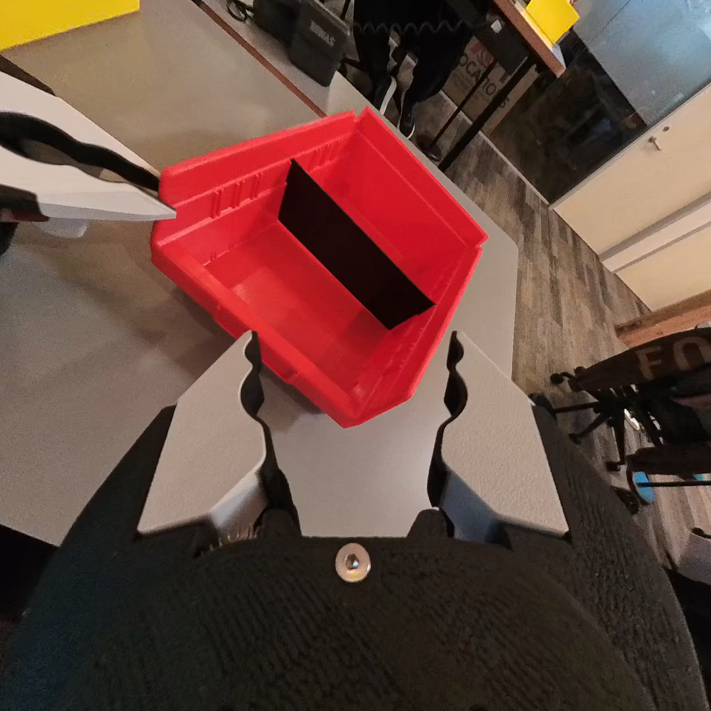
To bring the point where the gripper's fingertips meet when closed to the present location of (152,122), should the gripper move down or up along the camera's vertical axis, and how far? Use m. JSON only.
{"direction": "up", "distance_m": 0.231}

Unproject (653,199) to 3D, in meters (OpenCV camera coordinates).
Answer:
(3.128, -1.637, 3.136)

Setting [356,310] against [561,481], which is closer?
[561,481]

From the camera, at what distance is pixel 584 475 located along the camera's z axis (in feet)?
0.224

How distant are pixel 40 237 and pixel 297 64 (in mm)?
496

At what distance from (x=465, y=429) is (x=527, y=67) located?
1.888 meters

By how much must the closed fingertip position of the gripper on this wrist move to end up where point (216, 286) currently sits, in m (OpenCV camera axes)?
(-0.101, -0.037, 0.066)

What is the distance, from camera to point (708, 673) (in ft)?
3.785

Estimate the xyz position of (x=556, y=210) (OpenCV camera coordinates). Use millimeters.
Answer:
(2339, -1691, 3479)

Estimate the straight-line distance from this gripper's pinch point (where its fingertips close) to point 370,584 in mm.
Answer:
117

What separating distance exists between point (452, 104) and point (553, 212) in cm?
165.1

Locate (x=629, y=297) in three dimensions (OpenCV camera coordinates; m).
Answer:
(3.407, -0.720, 3.706)

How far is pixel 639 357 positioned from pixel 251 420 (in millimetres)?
2032

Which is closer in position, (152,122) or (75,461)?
(75,461)

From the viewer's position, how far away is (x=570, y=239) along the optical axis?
3.425 metres

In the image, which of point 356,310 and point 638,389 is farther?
point 638,389

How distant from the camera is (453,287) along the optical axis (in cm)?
31.6

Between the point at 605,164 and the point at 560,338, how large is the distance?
212.8cm

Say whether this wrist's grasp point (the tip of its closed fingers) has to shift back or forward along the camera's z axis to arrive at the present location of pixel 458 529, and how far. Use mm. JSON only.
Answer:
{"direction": "back", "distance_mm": 81}

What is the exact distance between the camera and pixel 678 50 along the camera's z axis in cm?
240.1

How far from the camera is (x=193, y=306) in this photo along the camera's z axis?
0.861 ft

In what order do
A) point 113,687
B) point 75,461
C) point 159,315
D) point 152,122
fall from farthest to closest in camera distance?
point 152,122, point 159,315, point 75,461, point 113,687

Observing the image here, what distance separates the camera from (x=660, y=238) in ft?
10.840

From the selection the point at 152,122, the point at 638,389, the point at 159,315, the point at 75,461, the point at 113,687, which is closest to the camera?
the point at 113,687

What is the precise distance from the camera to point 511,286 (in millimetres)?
591

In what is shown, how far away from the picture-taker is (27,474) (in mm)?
175

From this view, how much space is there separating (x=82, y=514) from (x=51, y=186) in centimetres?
17.6
